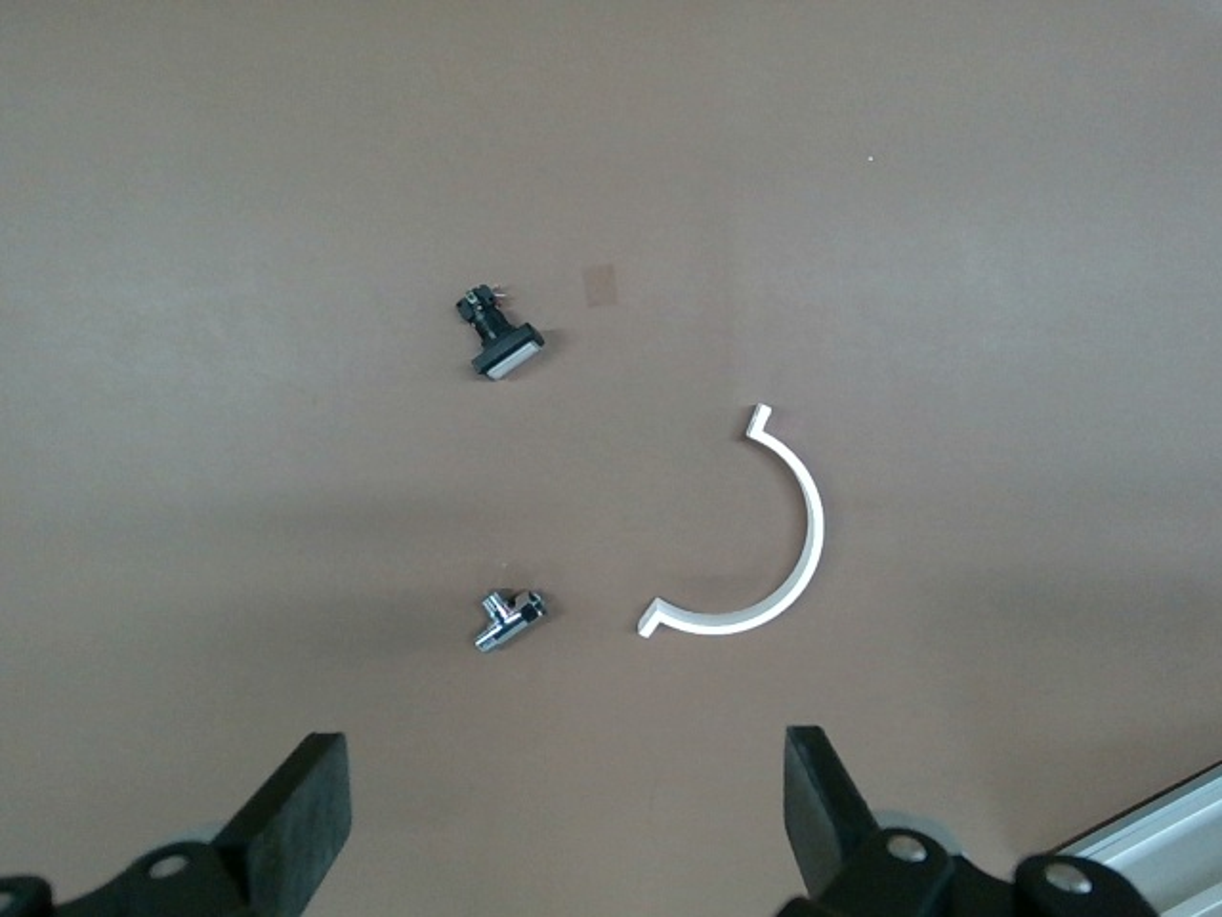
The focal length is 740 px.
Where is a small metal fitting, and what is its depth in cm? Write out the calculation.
Position in the image: (510, 619)
Opposite edges: (489, 594), (517, 633)
Apparent size = sqrt((517 - 489)^2 + (633 - 594)^2) = 48 px
Real size ≈ 3.6 cm
Distance = focal length * real size / apparent size = 740 * 3.6 / 48 = 55.5 cm
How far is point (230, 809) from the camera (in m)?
0.602
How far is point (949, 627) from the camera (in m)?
0.562
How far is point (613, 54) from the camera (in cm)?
52.7
